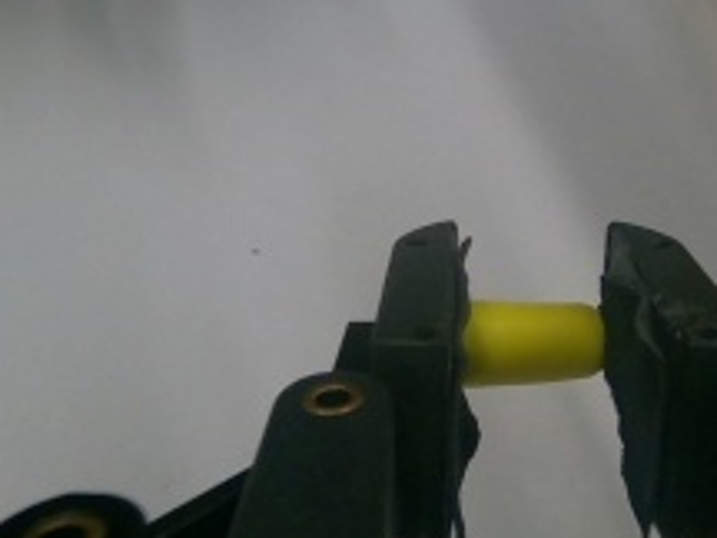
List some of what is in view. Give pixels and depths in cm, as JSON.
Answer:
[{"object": "small yellow cylinder", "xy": [529, 343], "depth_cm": 8.2}]

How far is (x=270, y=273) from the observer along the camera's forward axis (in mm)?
213

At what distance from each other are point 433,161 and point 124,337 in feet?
0.366

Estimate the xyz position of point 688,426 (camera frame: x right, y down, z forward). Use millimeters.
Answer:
(34, 16, 71)

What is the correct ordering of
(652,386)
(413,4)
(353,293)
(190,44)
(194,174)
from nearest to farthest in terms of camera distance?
1. (652,386)
2. (353,293)
3. (194,174)
4. (190,44)
5. (413,4)

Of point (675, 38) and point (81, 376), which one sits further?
point (675, 38)

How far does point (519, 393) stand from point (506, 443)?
0.60 inches

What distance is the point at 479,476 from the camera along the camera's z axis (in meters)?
0.183

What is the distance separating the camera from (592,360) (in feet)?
0.277

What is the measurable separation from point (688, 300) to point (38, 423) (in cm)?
15.7

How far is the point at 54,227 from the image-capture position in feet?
0.710

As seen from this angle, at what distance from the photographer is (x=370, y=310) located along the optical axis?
0.208 metres

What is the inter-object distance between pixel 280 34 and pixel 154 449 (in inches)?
6.38

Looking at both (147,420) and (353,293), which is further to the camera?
(353,293)

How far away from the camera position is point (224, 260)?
214mm

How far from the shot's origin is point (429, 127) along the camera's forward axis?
0.836 ft

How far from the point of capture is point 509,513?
178 mm

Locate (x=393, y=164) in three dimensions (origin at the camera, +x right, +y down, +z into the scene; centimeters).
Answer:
(1.2, -3.5, 24.2)
